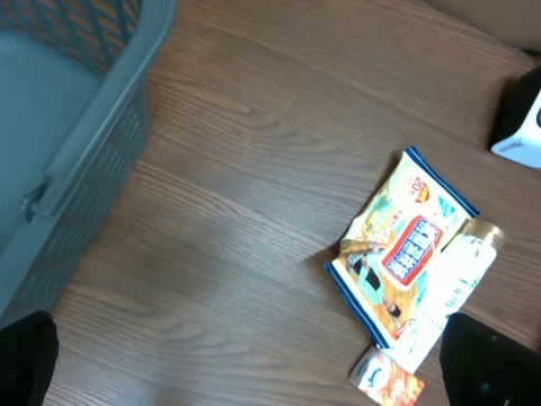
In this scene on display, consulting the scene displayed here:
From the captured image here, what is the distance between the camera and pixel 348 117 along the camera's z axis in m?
0.504

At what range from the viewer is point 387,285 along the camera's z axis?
451 millimetres

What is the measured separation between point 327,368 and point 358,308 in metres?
0.099

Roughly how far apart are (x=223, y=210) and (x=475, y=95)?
0.395 m

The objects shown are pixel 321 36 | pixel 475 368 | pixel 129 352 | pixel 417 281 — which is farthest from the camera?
pixel 321 36

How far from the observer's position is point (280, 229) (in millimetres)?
474

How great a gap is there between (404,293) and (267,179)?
0.217m

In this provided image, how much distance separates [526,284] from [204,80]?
522 millimetres

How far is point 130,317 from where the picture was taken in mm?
431

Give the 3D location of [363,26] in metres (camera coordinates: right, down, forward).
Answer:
(0.129, -0.246, 0.520)

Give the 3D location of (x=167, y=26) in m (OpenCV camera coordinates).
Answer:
(-0.056, -0.096, 0.195)

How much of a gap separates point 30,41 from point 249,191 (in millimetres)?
312

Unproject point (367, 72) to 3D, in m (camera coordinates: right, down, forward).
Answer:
(0.133, -0.179, 0.515)

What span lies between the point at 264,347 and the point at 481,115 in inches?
17.39

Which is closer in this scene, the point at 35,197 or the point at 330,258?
the point at 35,197

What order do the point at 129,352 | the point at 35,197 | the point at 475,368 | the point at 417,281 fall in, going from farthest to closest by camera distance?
the point at 417,281, the point at 129,352, the point at 35,197, the point at 475,368

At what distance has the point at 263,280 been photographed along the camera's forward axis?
0.464 meters

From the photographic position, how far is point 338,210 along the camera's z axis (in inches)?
19.30

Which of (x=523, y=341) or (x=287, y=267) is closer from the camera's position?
(x=287, y=267)

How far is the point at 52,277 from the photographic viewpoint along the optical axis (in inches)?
12.16

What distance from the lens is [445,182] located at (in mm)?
488

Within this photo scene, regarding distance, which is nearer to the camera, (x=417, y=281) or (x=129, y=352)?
(x=129, y=352)

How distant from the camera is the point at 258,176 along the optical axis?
0.475 meters
